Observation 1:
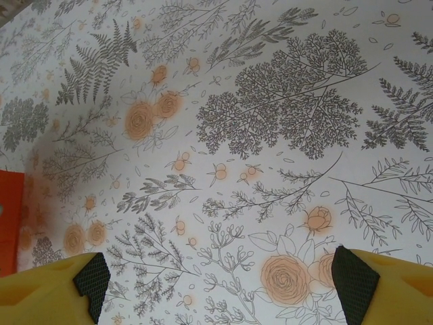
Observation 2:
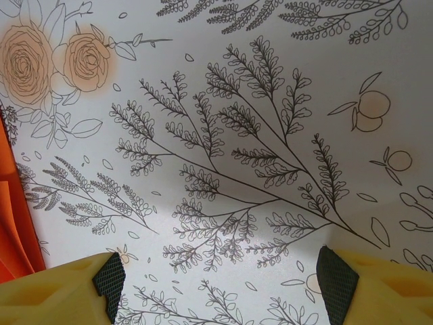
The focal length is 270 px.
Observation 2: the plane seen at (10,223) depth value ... 0.15 m
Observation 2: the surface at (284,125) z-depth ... 0.10 m
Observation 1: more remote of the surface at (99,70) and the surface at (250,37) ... The surface at (99,70)
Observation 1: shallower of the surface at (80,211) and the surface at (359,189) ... The surface at (359,189)
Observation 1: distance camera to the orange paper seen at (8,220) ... 0.37 m
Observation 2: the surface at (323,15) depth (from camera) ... 0.09 m
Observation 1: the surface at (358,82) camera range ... 0.20 m
